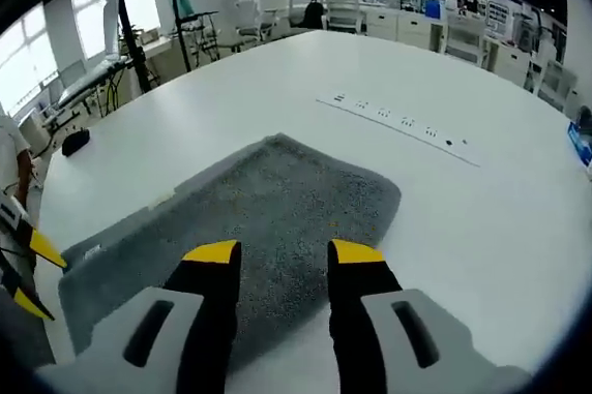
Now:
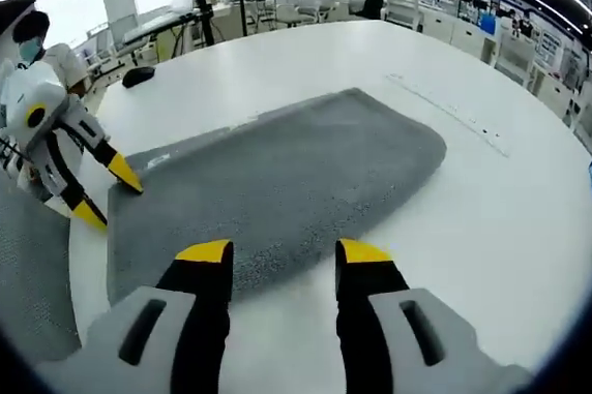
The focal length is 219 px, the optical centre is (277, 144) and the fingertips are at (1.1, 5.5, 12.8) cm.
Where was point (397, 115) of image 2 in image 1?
[331, 161]
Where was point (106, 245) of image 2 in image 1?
[68, 338]
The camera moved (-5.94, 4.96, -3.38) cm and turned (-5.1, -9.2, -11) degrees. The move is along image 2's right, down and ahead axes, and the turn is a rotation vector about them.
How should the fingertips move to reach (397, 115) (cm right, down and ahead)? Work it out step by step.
Same point in image 1: (331, 161)
Lens distortion: too large to triangulate
Depth ≈ 25.9 cm
Right of the camera ≈ 16.1 cm
Down from the camera ≈ -3.8 cm
From the fingertips = (right, down, depth) - fingertips = (16.1, -3.8, 25.9) - (1.1, 5.5, 12.8) = (15.0, -9.3, 13.1) cm
Between the fingers? no
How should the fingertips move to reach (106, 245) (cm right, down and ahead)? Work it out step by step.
Same point in image 1: (68, 338)
Lens distortion: too large to triangulate
Depth ≈ 15.8 cm
Right of the camera ≈ -18.0 cm
Down from the camera ≈ 10.7 cm
From the fingertips = (right, down, depth) - fingertips = (-18.0, 10.7, 15.8) - (1.1, 5.5, 12.8) = (-19.1, 5.2, 3.0) cm
Between the fingers? no
